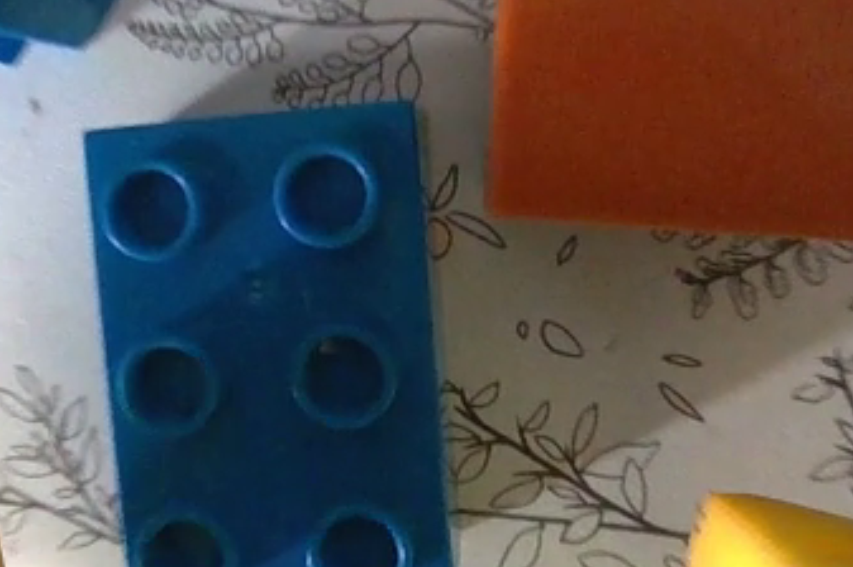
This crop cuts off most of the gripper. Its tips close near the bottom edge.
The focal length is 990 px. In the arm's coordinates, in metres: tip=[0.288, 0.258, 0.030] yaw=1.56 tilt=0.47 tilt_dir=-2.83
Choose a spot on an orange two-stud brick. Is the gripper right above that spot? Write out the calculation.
Orange two-stud brick: pixel (707, 105)
Going straight down, the gripper lands at: (346, 550)
Offset right in the image ≈ 0.031 m
Offset up in the image ≈ 0.040 m
Image right, in the arm's axes = (cos(yaw), sin(yaw)) = (cos(1.56), sin(1.56)) = (0.011, 1.000)
Image up, in the arm's axes = (-sin(yaw), cos(yaw)) = (-1.000, 0.011)
Move = offset right · image right + offset up · image up = 0.031 · (0.011, 1.000) + 0.040 · (-1.000, 0.011) = (-0.040, 0.031) m
New position = tip + move = (0.288, 0.258) + (-0.040, 0.031) = (0.248, 0.289) m
Distance to move = √((-0.040)² + 0.031²) = 0.051 m
Lined up (within 0.02 m)? 0.051 ≥ 0.02, so no
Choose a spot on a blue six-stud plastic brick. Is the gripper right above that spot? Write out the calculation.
Blue six-stud plastic brick: pixel (272, 360)
Going straight down, the gripper lands at: (346, 550)
Offset right in the image ≈ -0.005 m
Offset up in the image ≈ 0.019 m
Image right, in the arm's axes = (cos(yaw), sin(yaw)) = (cos(1.56), sin(1.56)) = (0.011, 1.000)
Image up, in the arm's axes = (-sin(yaw), cos(yaw)) = (-1.000, 0.011)
Move = offset right · image right + offset up · image up = -0.005 · (0.011, 1.000) + 0.019 · (-1.000, 0.011) = (-0.019, -0.005) m
New position = tip + move = (0.288, 0.258) + (-0.019, -0.005) = (0.269, 0.253) m
Distance to move = √((-0.019)² + (-0.005)²) = 0.01965 m
Lined up (within 0.02 m)? 0.01965 < 0.02, so yes
